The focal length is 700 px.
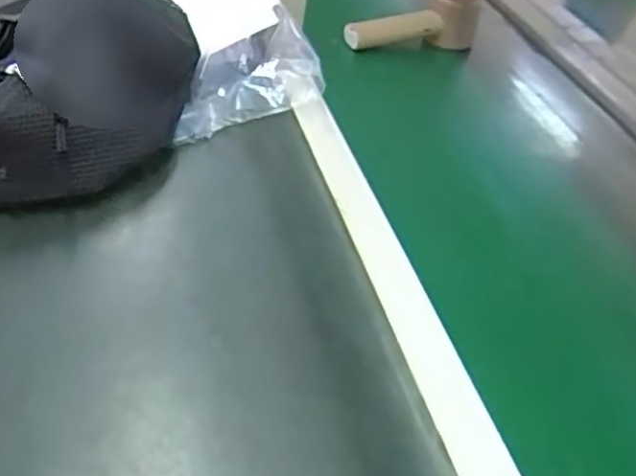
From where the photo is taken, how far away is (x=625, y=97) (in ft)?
2.418

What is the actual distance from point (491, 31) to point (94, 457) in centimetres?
69.8

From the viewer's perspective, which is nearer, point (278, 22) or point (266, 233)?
point (266, 233)

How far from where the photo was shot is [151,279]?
47.4 cm

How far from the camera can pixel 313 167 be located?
1.871 feet

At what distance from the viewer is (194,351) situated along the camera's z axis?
42.9cm

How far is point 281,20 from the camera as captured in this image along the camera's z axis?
64.3 cm

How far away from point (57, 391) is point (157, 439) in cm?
6.5

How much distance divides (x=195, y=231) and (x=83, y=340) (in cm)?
12.1

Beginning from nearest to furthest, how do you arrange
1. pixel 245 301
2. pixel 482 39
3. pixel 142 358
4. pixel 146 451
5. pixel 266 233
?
pixel 146 451 → pixel 142 358 → pixel 245 301 → pixel 266 233 → pixel 482 39

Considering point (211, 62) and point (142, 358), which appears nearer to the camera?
point (142, 358)

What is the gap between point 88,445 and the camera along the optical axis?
1.236ft

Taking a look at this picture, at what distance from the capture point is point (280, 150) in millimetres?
583

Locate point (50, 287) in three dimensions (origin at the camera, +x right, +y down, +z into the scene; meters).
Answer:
(-0.178, 0.033, 0.461)

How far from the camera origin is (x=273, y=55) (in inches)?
25.91

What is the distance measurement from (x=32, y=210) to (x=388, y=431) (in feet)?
0.976

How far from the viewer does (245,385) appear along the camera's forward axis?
41.6 cm

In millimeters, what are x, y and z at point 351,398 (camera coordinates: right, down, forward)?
(19, 93, 416)

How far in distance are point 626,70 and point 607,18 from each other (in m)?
0.481

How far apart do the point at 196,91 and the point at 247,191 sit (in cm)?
13.7

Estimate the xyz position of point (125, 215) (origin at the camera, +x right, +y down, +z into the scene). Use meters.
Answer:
(-0.146, -0.017, 0.521)

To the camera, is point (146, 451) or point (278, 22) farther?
point (278, 22)

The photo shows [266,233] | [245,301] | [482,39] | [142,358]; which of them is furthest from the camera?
[482,39]
